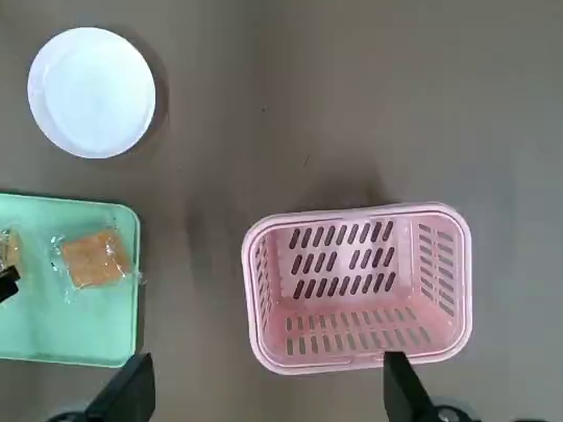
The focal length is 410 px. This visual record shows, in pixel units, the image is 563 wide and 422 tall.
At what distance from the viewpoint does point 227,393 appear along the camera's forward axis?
66.6 cm

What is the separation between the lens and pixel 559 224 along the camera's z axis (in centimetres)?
62.0

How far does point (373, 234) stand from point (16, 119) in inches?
22.47

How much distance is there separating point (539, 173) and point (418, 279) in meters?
0.250

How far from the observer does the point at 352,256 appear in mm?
634

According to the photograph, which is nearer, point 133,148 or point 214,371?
point 133,148

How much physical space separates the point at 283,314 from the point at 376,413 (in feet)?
0.792

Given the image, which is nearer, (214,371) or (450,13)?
(450,13)

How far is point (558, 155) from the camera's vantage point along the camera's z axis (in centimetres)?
60.6

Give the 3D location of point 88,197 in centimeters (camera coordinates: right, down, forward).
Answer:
(-29.8, -2.1, 63.0)

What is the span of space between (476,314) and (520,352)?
0.338 ft

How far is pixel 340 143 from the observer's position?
0.611m

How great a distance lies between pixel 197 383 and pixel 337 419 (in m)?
0.241

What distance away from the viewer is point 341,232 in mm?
629

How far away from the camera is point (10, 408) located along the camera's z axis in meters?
0.674

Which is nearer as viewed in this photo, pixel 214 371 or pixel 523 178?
pixel 523 178

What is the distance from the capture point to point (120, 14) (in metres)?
0.592

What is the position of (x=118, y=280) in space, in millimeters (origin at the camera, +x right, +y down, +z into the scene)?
(-256, 110, 640)

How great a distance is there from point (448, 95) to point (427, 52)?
7.0 centimetres

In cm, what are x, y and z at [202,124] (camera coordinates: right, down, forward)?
(-11.8, -13.0, 61.1)

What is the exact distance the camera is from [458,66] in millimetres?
592
